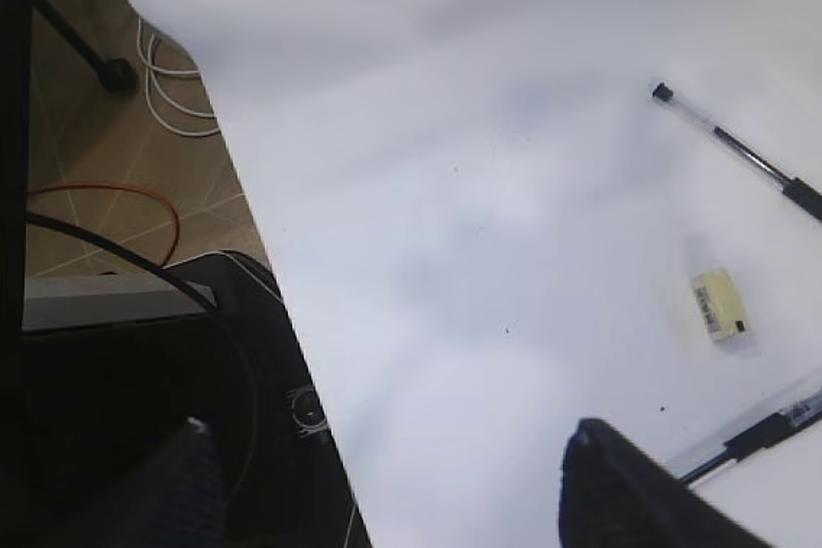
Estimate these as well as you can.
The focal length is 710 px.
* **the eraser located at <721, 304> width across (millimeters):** 21
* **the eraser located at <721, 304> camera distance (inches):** 13
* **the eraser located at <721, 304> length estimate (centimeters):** 3
